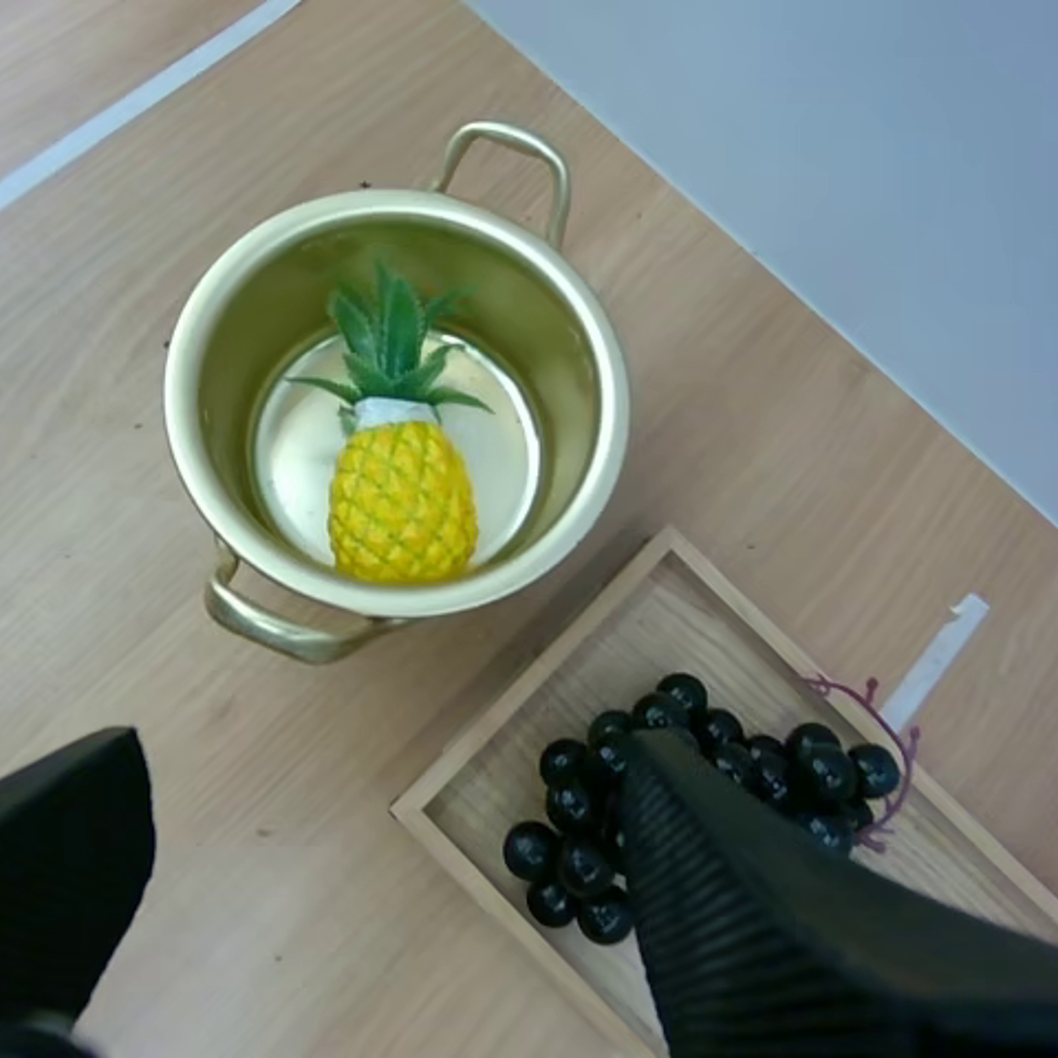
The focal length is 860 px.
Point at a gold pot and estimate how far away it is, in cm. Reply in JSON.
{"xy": [254, 439], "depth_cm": 35.8}
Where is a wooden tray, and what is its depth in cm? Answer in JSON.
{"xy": [666, 616], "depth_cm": 35.9}
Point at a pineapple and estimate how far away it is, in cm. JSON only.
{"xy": [402, 527], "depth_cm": 30.6}
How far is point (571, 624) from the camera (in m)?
0.338
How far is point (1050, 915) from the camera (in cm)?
33.3
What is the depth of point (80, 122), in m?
0.396
